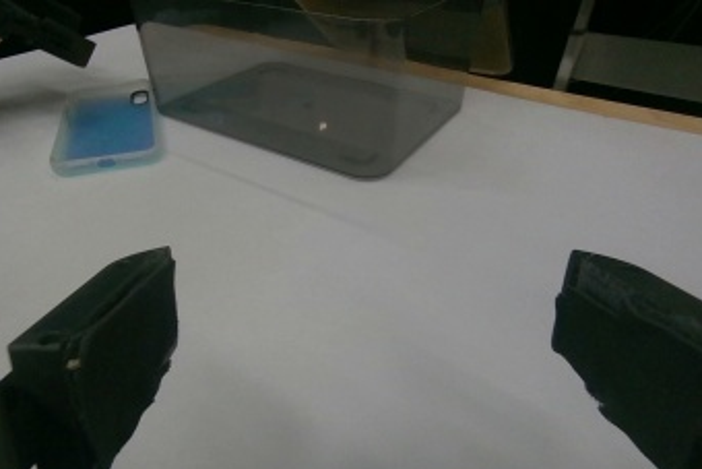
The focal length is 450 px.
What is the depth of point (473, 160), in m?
0.319
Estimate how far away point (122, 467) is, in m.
0.156
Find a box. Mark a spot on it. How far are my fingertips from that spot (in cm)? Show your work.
Where the fingertips would meet: pixel (354, 273), depth ≈ 11.2 cm
Box: pixel (279, 73), depth ≈ 28.5 cm
Forward = object depth − fingertip depth = 28.5 − 11.2 = 17.3 cm
Right of the fingertips ≈ -3.4 cm
Down from the fingertips ≈ -11.7 cm
Total distance = √(forward² + right² + down²) = √(17.3² + (-3.4)² + (-11.7)²) = 21.2 cm
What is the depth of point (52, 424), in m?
0.062
